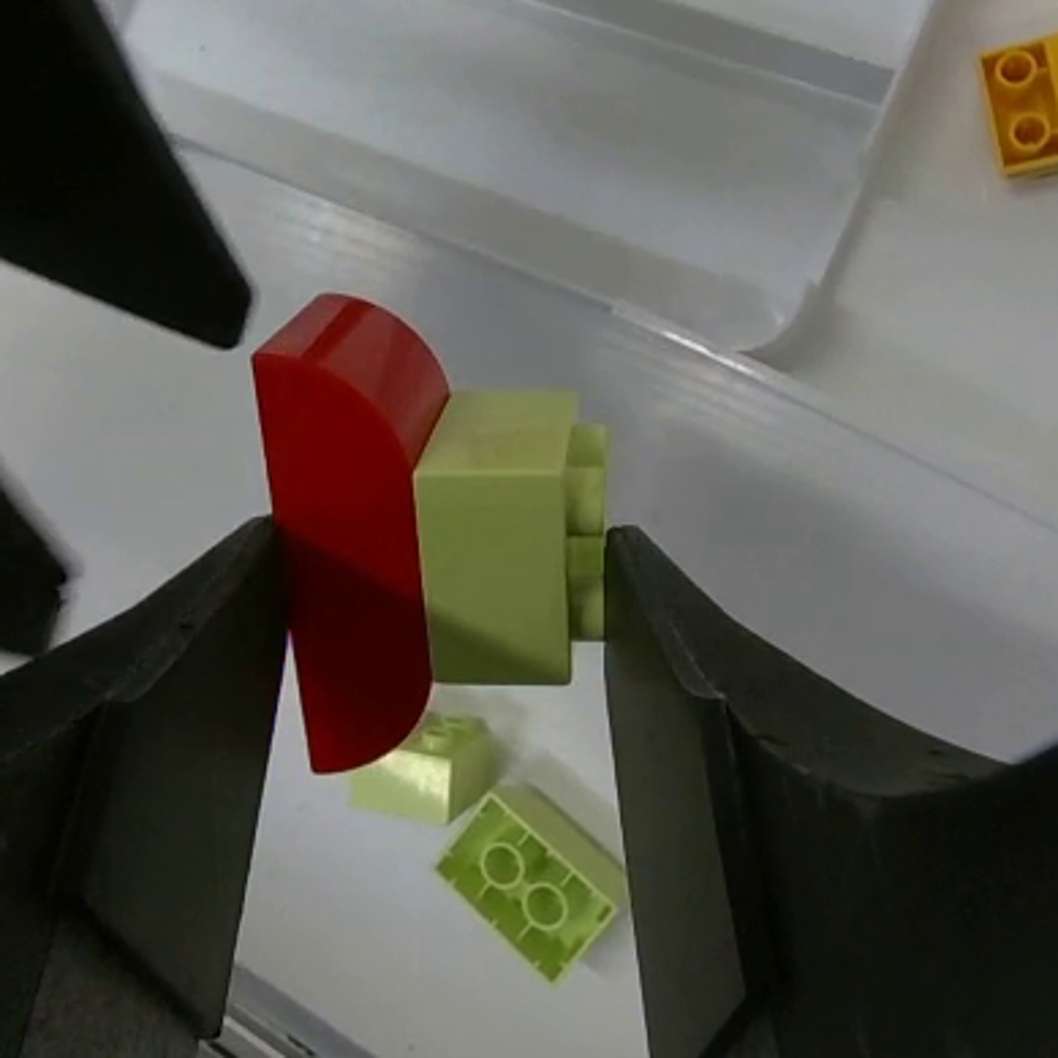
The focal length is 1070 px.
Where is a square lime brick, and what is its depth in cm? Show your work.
Position in the image: (526, 866)
Endpoints: (472, 819), (599, 937)
Size in the image = sqrt((599 - 472)^2 + (937 - 819)^2) = 173 px
Real size ≈ 4.7 cm
Distance = focal length * real size / size in the image = 1070 * 4.7 / 173 = 29.1 cm
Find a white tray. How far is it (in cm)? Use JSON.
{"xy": [654, 104], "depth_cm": 31.2}
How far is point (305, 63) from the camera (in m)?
0.35
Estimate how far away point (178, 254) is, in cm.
19.4
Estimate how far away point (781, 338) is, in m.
0.30
